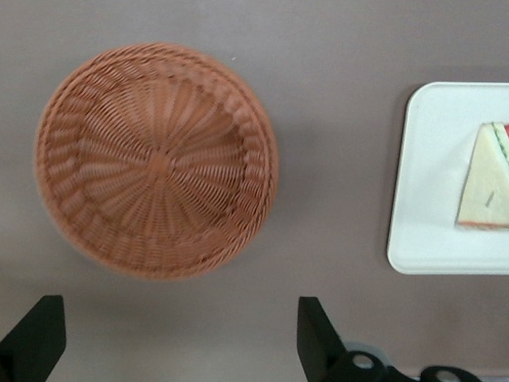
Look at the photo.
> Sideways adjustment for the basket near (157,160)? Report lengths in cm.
Left by 6 cm
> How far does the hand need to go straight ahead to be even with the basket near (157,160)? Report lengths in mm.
About 362 mm
